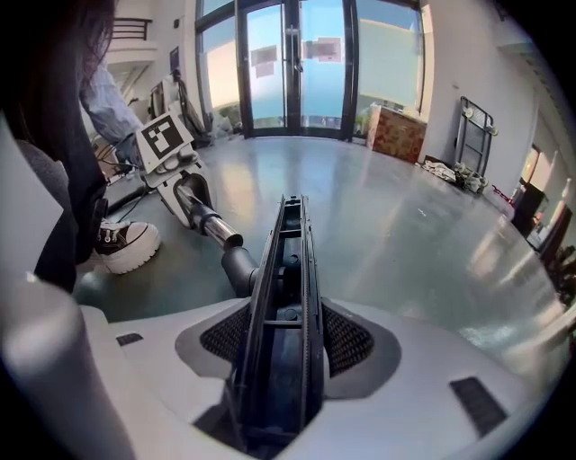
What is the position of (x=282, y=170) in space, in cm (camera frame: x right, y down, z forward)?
(-2.4, -26.5, 54.0)

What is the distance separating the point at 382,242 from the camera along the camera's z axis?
0.774ft

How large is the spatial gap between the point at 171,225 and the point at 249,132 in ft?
7.84

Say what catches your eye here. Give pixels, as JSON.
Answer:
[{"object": "nozzle", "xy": [308, 260]}, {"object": "socket", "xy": [238, 269]}]

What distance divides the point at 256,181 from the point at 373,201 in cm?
38.3

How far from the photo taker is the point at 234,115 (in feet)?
5.92

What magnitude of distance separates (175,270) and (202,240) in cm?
7.7

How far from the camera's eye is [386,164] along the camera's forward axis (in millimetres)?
766

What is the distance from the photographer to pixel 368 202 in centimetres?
34.7

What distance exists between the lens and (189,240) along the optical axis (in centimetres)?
24.3

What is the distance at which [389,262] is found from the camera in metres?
0.20

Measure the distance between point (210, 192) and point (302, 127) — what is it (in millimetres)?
2110

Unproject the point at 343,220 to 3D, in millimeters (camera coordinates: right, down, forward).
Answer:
(122, -27, 285)

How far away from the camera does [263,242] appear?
239 millimetres

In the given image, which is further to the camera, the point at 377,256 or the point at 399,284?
the point at 377,256

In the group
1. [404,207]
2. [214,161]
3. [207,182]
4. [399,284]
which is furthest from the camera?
[214,161]

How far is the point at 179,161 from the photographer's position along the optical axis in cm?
17.7

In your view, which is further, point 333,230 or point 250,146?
point 250,146
